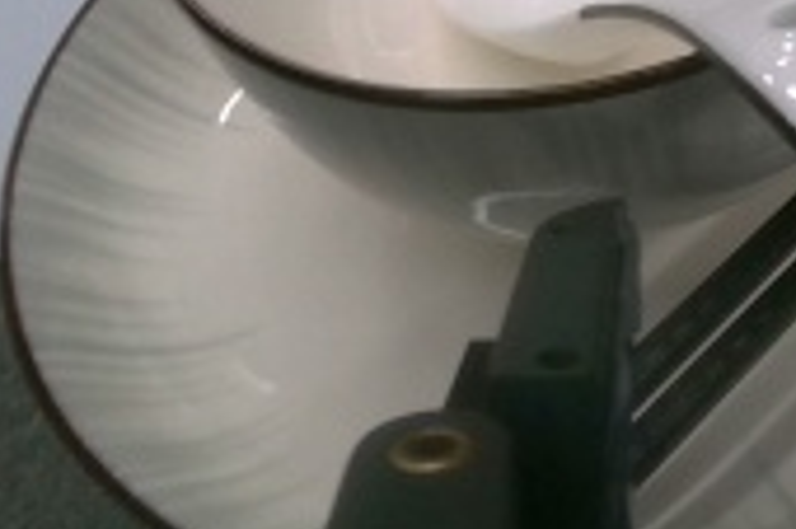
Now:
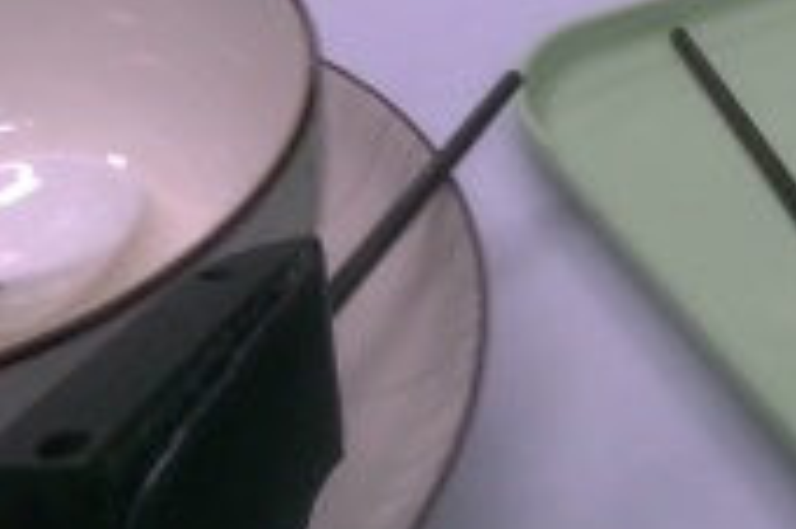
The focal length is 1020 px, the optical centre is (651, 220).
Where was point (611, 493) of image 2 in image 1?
out of view
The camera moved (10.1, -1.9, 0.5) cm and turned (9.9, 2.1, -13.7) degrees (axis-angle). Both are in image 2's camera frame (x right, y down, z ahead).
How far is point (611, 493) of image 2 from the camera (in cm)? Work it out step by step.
Same point in image 1: out of view, so can't triangulate
Estimated depth ≈ 19.3 cm
